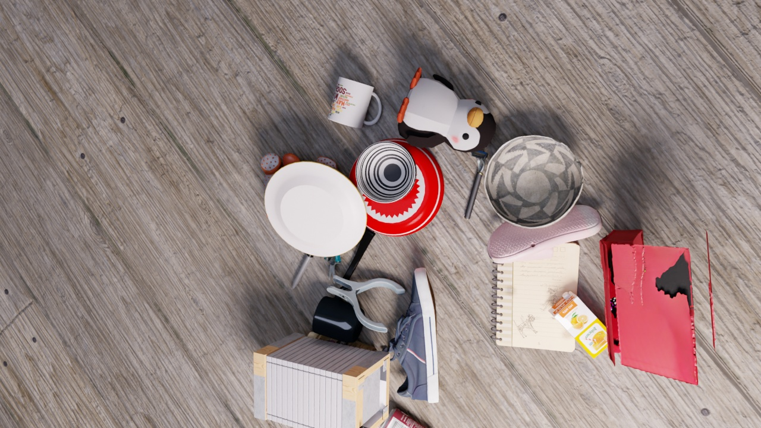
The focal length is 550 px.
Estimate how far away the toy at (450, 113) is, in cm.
107.9
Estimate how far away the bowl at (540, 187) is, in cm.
104.6
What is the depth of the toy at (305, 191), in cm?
119.8
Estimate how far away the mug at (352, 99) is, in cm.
114.9
